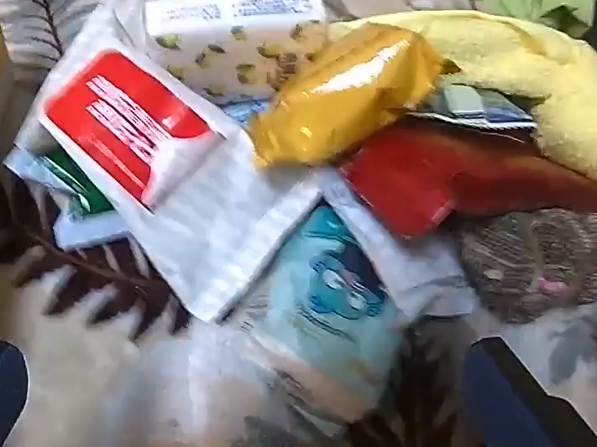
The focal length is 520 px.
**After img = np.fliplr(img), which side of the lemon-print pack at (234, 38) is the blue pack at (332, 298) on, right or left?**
Left.

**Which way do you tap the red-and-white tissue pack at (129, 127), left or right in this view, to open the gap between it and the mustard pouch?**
Left.

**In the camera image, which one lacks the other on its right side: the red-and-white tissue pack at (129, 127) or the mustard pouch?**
The mustard pouch.

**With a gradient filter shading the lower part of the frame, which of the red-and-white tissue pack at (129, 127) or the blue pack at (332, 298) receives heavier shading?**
The blue pack.

